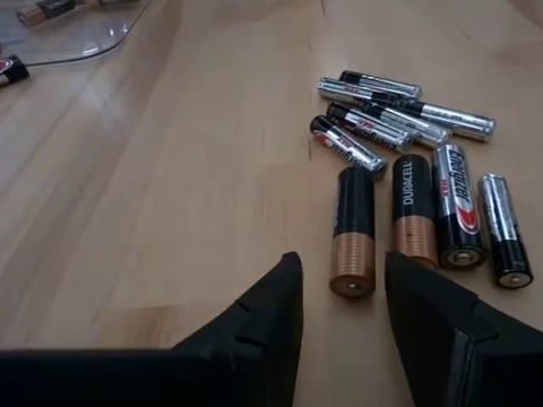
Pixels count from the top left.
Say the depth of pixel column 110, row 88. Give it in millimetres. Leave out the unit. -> 238
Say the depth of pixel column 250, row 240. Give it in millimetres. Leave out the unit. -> 135
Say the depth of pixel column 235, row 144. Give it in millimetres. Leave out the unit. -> 178
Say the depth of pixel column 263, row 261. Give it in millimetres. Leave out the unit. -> 127
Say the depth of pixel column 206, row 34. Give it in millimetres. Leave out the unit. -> 280
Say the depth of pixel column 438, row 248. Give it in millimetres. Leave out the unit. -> 111
